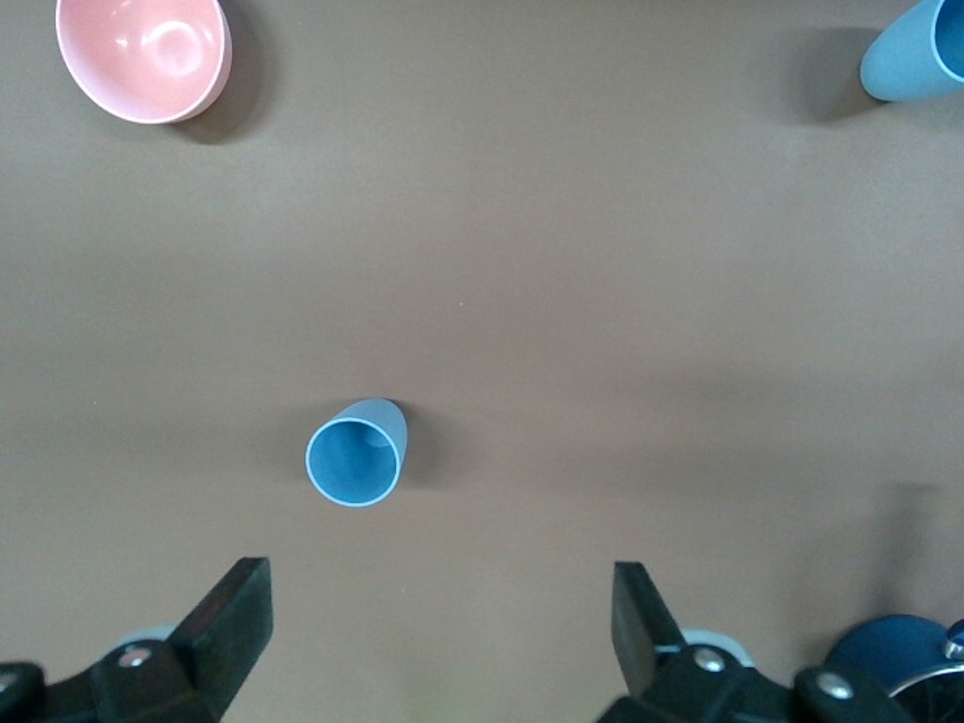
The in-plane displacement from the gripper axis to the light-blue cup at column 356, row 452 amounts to 0.109 m left and 0.071 m down.
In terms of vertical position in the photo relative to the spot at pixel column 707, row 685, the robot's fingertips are further up.
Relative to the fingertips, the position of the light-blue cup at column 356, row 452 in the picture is higher.
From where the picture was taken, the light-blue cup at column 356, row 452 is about 0.558 m away.
